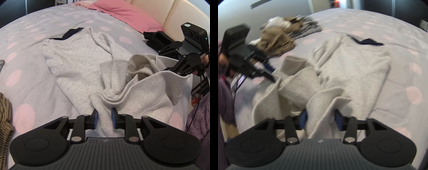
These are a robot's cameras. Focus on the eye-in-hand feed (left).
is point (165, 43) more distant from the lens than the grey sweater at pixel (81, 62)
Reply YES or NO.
YES

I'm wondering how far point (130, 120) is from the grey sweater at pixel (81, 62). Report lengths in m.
0.241 m

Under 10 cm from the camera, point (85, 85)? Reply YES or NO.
NO

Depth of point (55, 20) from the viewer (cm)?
50.2 cm

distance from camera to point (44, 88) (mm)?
216 mm

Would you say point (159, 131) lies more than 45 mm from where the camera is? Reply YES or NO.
YES

